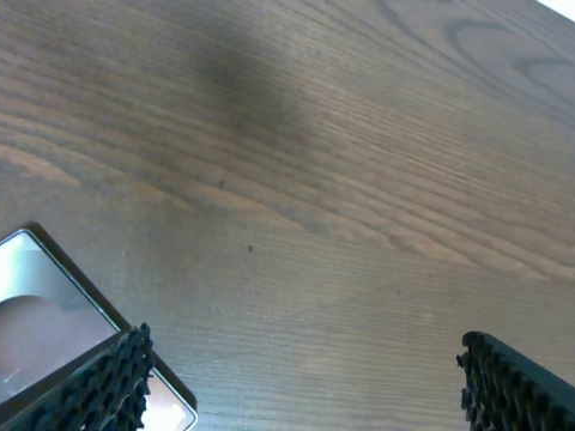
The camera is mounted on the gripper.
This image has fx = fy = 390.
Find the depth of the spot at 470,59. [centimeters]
40.9 cm
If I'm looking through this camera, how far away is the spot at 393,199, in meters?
0.347 m
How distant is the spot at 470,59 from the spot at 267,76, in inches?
9.3 in
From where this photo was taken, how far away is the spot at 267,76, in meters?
0.326 m
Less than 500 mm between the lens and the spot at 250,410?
Yes
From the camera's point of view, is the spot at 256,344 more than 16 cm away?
Yes
